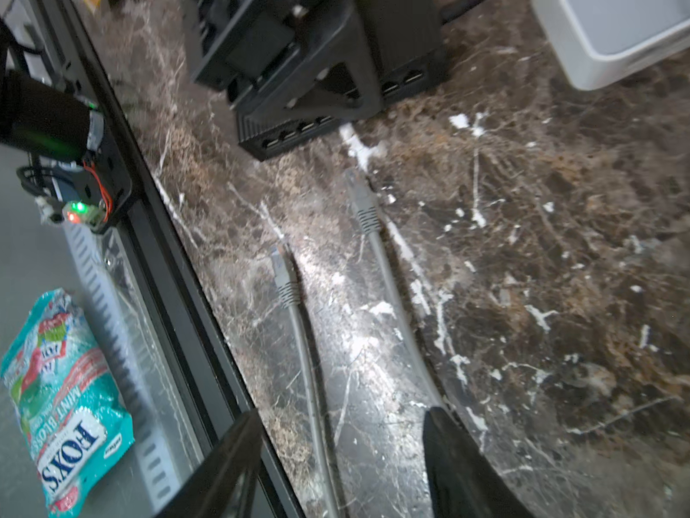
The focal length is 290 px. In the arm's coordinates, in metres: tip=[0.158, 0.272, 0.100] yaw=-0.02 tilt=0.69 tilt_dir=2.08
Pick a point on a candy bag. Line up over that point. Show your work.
Candy bag: pixel (75, 420)
Spot straight below the gripper: (396, 364)
Error right in the picture ~ -0.258 m
Error up in the picture ~ -0.055 m
Picture right, in the arm's axes = (cos(yaw), sin(yaw)) = (cos(-0.02), sin(-0.02)) = (1.000, -0.020)
Picture up, in the arm's axes = (-sin(yaw), cos(yaw)) = (0.020, 1.000)
Move = error right * picture right + error up * picture up = -0.258 * (1.000, -0.020) + (-0.055) * (0.020, 1.000) = (-0.259, -0.050) m
Target = tip + move = (0.158, 0.272) + (-0.259, -0.050) = (-0.101, 0.222) m
Distance to move = sqrt((-0.259)**2 + (-0.050)**2) = 0.264 m
Lined up before the move (within 0.02 m)? 0.264 >= 0.02, so no
